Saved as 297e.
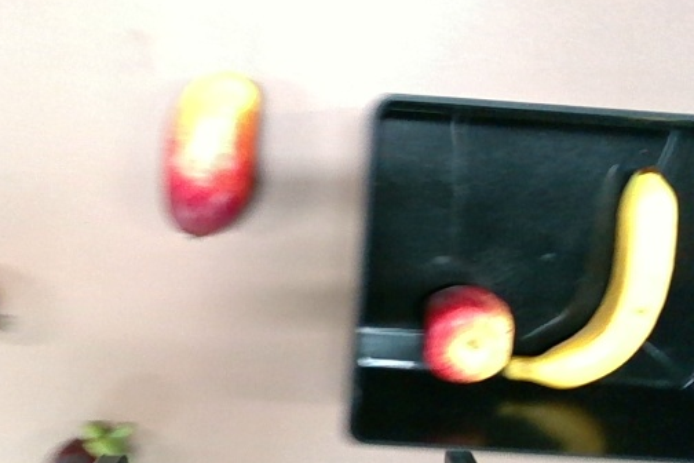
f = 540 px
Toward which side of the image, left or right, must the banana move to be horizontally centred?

left

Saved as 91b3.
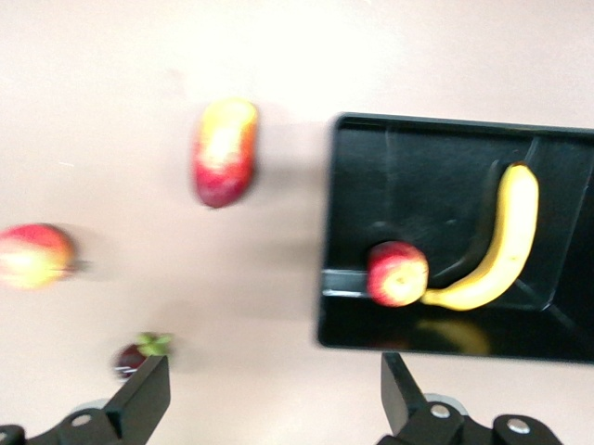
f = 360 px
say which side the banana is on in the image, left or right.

right

